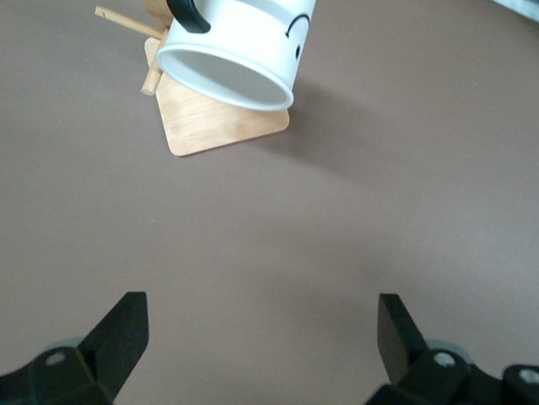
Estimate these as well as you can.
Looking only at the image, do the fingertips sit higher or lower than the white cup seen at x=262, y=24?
The fingertips are lower in the image.

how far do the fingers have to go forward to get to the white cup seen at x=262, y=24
Around 8.0 cm to go.

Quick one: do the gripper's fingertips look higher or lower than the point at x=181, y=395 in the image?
The gripper's fingertips are higher in the image.

